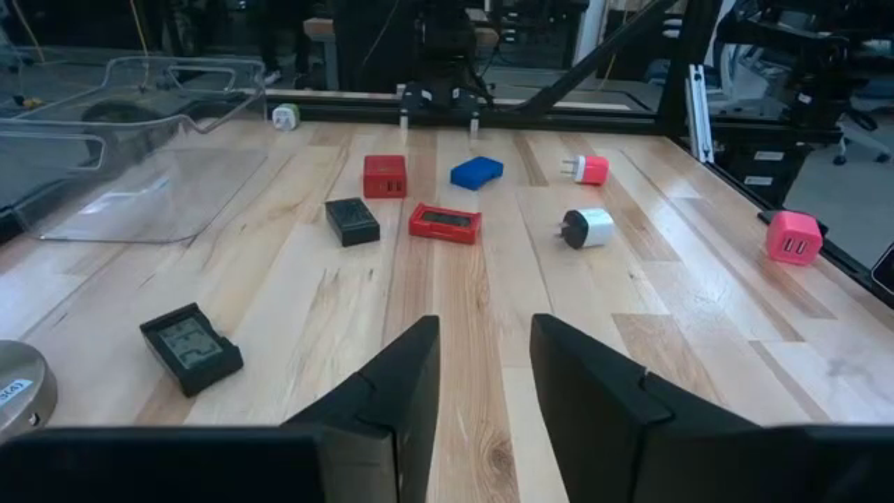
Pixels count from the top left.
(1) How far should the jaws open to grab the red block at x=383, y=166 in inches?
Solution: About 1.7 in.
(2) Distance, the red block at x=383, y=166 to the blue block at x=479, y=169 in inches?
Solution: About 4.4 in, straight-line.
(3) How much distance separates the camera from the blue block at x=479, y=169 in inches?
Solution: Somewhere near 20.7 in.
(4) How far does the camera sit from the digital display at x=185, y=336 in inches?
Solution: Roughly 11.1 in from the viewpoint.
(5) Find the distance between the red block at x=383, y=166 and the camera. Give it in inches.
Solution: 19.3 in or so.
